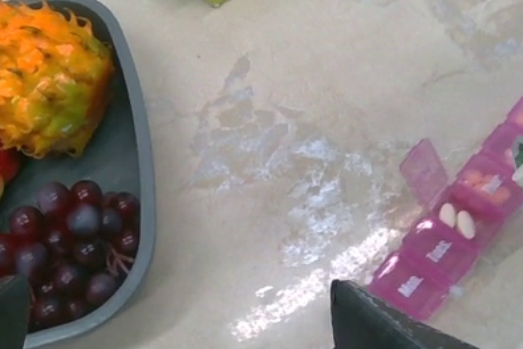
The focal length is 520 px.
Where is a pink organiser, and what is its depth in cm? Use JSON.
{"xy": [417, 275], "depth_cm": 30.7}
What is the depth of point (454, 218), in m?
0.33
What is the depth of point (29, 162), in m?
0.40
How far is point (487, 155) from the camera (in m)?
0.33
